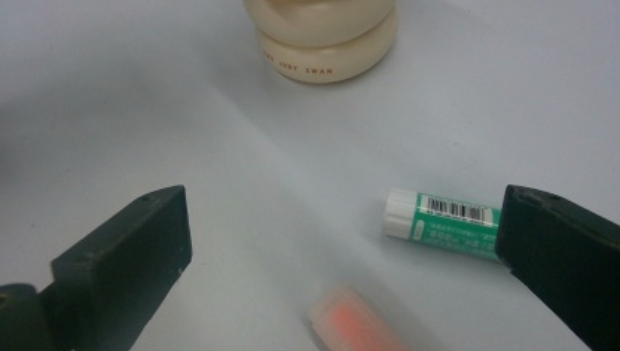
From the camera's point of view, which is nearer: the blurred pink eraser at x=357, y=317 or pixel x=302, y=192? The blurred pink eraser at x=357, y=317, by the look of it.
Please report the distance between the lens and the green-and-white glue stick at x=445, y=217. Approximately 151 mm.
Which is farther out, pixel x=596, y=67 or pixel x=109, y=97? My answer is pixel x=109, y=97.
between pixel x=333, y=201 and pixel x=180, y=156 which is further from camera That's pixel x=180, y=156.
Depth reading at pixel x=78, y=107? Roughly 257 mm.
Looking at this photo, what's the depth of pixel x=333, y=124? It's roughly 213 mm from the lens.
